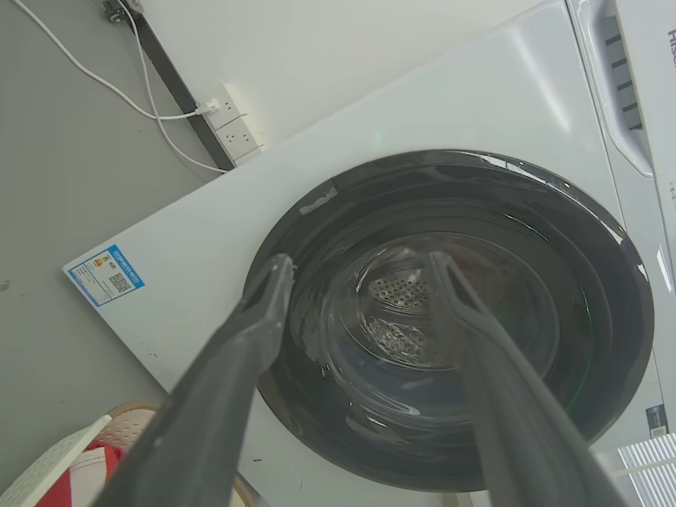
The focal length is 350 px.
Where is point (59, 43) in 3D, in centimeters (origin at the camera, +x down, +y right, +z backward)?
(-43.5, -57.6, -71.2)

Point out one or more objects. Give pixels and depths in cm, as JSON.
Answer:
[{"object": "dark round door", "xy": [523, 305], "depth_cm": 41.8}, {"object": "basket", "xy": [52, 469], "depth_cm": 34.8}]

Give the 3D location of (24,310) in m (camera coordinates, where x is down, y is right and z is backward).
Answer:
(0.079, -0.437, -0.500)

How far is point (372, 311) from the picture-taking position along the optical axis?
49.7 cm

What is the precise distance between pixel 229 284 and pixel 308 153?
0.22 meters

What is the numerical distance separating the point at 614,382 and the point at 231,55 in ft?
3.53

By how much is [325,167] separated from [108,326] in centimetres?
47.1

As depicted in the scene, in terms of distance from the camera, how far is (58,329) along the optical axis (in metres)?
0.53

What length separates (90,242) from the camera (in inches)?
24.51

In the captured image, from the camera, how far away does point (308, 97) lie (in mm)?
846

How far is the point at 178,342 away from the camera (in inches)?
21.91

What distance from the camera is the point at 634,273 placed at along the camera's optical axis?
0.34 m

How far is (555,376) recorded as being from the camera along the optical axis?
0.42m

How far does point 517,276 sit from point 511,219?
8.6 cm

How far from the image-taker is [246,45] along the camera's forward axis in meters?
0.92

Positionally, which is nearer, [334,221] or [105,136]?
[334,221]

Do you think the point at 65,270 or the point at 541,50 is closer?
the point at 541,50

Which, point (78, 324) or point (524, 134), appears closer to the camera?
point (524, 134)
